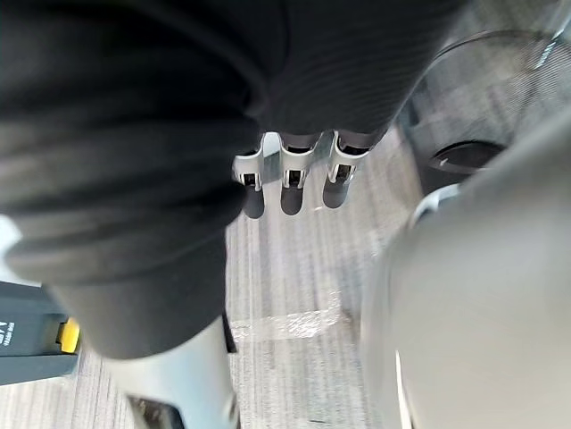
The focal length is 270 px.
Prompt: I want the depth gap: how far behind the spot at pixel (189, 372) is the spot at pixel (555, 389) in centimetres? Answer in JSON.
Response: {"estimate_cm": 8.2}

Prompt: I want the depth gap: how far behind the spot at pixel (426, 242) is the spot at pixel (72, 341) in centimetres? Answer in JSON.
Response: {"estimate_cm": 76.0}

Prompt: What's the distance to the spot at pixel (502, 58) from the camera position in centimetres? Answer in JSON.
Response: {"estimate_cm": 55.5}

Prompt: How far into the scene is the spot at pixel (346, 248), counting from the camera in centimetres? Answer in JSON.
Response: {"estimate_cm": 62.1}

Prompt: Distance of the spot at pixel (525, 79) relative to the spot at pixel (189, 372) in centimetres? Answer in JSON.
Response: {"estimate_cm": 76.5}

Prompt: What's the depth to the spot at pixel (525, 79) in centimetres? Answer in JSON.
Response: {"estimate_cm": 52.6}

